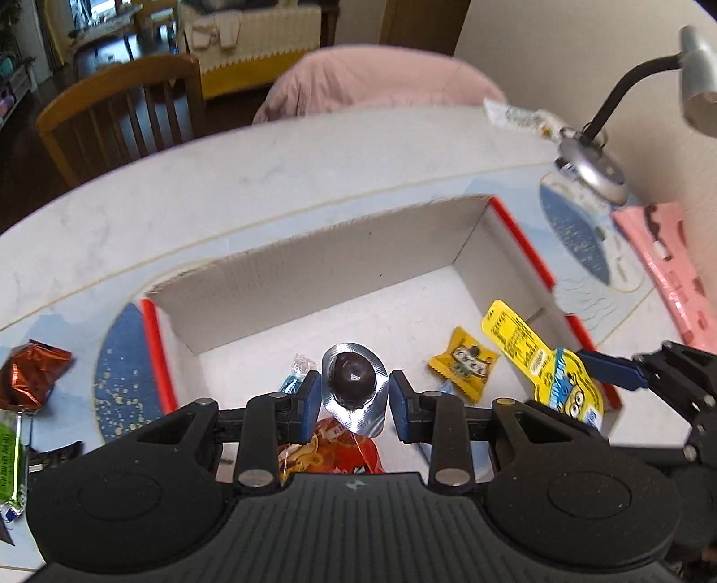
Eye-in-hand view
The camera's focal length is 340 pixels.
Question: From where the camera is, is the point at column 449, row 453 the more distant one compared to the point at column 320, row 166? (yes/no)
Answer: no

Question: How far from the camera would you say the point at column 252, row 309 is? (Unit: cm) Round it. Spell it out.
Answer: twenty-five centimetres

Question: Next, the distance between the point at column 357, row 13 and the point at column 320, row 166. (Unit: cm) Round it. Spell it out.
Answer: one hundred seventy-eight centimetres

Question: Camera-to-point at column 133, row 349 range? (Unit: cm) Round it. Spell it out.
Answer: twenty-six centimetres

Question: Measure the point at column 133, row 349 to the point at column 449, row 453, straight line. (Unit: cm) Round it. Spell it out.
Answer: thirty centimetres

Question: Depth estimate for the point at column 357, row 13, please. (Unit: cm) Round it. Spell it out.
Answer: one hundred forty centimetres

